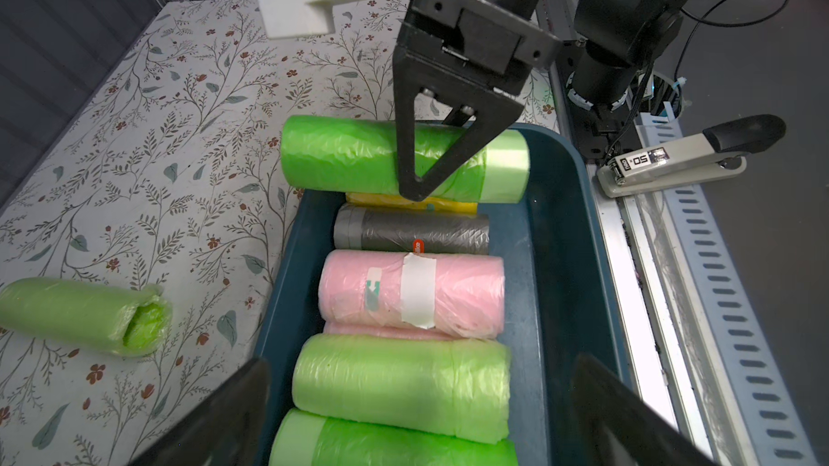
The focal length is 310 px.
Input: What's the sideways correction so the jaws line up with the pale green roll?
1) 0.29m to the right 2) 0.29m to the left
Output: 2) 0.29m to the left
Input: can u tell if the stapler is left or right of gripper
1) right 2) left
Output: 1) right
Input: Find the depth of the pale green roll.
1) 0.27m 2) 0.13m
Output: 1) 0.27m
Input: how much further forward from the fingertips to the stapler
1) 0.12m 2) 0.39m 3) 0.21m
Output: 3) 0.21m
